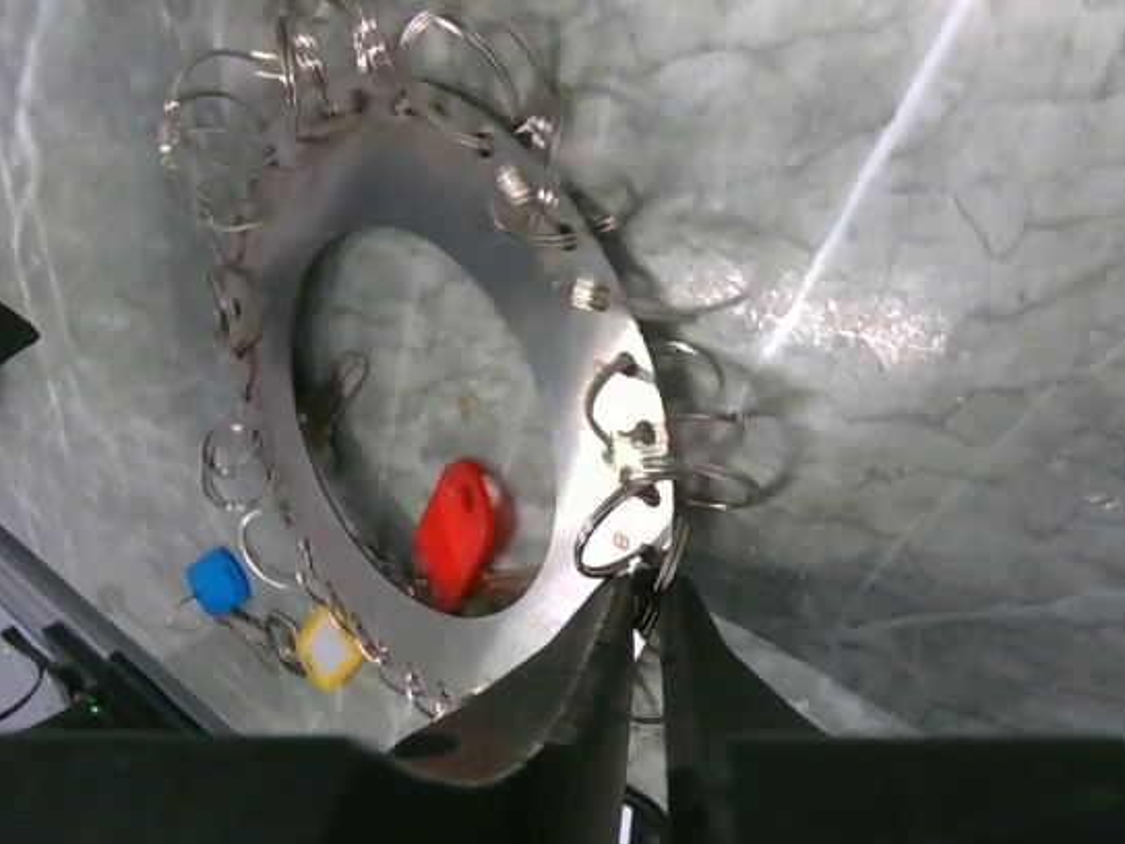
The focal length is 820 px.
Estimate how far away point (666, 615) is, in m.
0.13
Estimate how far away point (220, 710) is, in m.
0.39
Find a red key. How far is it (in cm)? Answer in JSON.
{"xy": [460, 522], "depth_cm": 18.0}
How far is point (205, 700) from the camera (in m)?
0.40
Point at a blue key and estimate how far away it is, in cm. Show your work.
Pixel: (216, 578)
Edges: (204, 555), (232, 610)
Span in the image = sqrt((232 - 204)^2 + (610 - 555)^2) = 62 px
Actual span ≈ 2.3 cm
Distance = focal length * actual span / span in the image = 820 * 2.3 / 62 = 30.4 cm
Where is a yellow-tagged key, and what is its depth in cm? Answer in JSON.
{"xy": [331, 656], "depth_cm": 26.6}
